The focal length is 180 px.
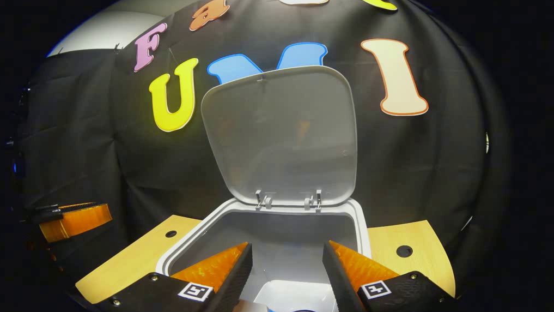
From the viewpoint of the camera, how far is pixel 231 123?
0.218m

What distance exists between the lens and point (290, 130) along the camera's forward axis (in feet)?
0.674

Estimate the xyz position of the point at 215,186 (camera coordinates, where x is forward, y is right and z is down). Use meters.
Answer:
(0.560, -0.210, 0.112)

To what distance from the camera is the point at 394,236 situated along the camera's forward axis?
397 mm

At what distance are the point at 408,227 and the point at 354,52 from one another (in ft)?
2.079

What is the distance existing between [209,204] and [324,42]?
0.705 m

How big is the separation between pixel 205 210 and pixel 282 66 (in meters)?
0.611

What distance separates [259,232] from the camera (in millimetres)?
262

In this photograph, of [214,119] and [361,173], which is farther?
[361,173]

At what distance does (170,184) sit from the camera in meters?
0.616

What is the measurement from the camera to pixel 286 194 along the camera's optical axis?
24.4 cm

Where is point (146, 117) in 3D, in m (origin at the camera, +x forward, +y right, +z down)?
(0.579, -0.563, -0.205)

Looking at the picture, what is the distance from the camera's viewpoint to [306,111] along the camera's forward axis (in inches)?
7.48

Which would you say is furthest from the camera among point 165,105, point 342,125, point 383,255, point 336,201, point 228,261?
point 165,105

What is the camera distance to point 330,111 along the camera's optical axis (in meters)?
0.182

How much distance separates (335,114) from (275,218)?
0.593 ft

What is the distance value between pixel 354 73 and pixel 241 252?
488 millimetres

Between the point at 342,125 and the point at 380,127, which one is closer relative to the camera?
the point at 342,125

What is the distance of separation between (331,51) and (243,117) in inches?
14.50

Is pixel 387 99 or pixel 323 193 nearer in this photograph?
pixel 323 193

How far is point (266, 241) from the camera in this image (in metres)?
0.269

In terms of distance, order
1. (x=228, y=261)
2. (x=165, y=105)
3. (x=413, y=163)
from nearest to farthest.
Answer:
(x=228, y=261), (x=413, y=163), (x=165, y=105)

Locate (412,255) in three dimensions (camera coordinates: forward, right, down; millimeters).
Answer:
(290, 366, 297)
